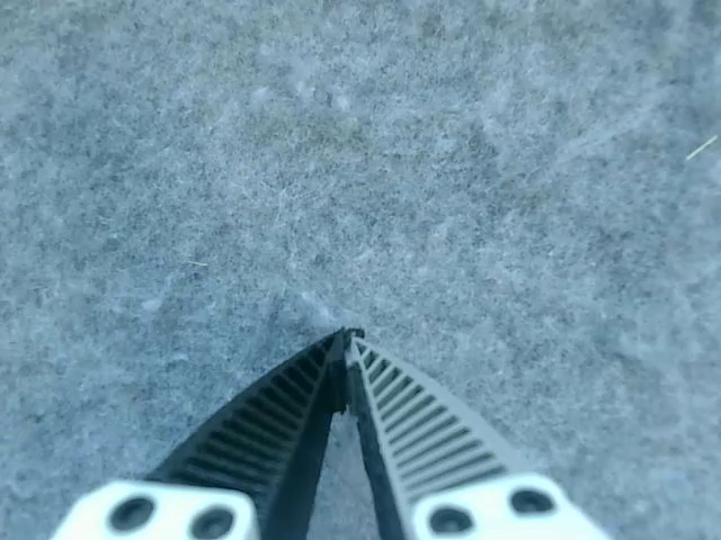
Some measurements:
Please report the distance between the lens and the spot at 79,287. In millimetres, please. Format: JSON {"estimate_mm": 153}
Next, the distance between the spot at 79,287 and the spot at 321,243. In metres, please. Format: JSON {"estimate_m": 0.076}
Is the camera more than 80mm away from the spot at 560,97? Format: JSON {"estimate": true}
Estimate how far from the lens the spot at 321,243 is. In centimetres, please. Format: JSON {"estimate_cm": 14.0}
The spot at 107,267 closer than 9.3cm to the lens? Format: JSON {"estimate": false}
